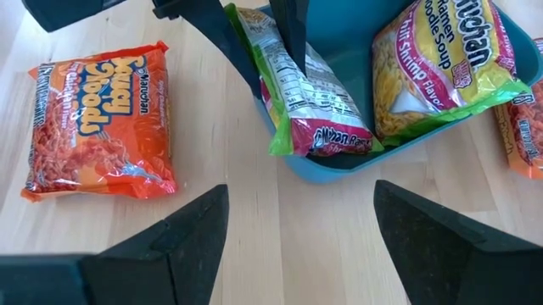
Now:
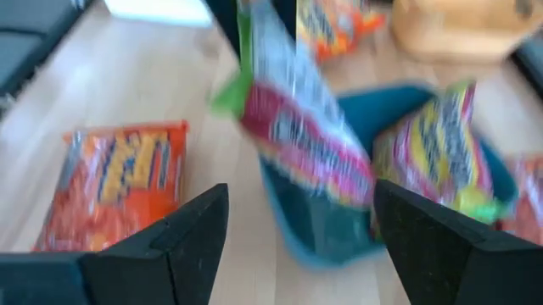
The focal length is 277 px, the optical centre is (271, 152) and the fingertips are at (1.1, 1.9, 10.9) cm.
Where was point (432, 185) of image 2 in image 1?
[442, 74]
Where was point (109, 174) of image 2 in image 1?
[85, 103]
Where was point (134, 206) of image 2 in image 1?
[119, 134]
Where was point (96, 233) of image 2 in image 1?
[84, 165]
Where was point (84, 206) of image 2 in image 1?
[66, 140]
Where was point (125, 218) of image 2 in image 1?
[111, 147]
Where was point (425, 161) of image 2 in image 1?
[434, 48]
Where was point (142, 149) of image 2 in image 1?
[118, 75]
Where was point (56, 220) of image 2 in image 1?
[40, 158]
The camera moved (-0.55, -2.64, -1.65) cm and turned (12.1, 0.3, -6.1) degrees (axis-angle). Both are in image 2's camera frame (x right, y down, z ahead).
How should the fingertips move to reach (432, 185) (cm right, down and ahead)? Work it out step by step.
Match in image 1: (442, 74)
Lens distortion: small
Without the rotation = (442, 74) rotated by (-12.1, -0.3, 6.1) degrees = (439, 152)
Disparity in y = 152 - 185 = -33 px
Pixels from centre = 152 - 152 = 0 px
Depth = (focal length * move down - pixels from centre * move ahead) / disparity = (277 * (-2.64) - 0 * (-1.65)) / (-33) = (-731.28 - 0) / (-33) = -731.28 / (-33) = 22.2 cm
Right of the camera = (x - centre x) * depth / focal length = (432 - 271) * 22.2 / 277 = 12.9 cm
Down from the camera = (y - centre y) * depth / focal length = (185 - 152) * 22.2 / 277 = 2.6 cm
Offset = (right, down, depth) - fingertips = (12.9, 2.6, 22.2) - (1.1, 1.9, 10.9) = (11.8, 0.7, 11.3) cm
If I closed now, would that point be between the fingertips? no
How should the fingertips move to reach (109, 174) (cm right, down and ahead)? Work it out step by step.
Match in image 1: (85, 103)
Lens distortion: small
Without the rotation = (85, 103) rotated by (-12.1, -0.3, 6.1) degrees = (90, 143)
Disparity in y = 143 - 174 = -31 px
Pixels from centre = 143 - 152 = -9 px
Depth = (focal length * move down - pixels from centre * move ahead) / disparity = (277 * (-2.64) - (-9) * (-1.65)) / (-31) = (-731.28 - 14.85) / (-31) = -746.13 / (-31) = 24.1 cm
Right of the camera ≈ -14.3 cm
Down from the camera ≈ 1.9 cm
Offset = (right, down, depth) - fingertips = (-14.3, 1.9, 24.1) - (1.1, 1.9, 10.9) = (-15.4, 0.0, 13.2) cm
If I closed now, would that point be between the fingertips? no
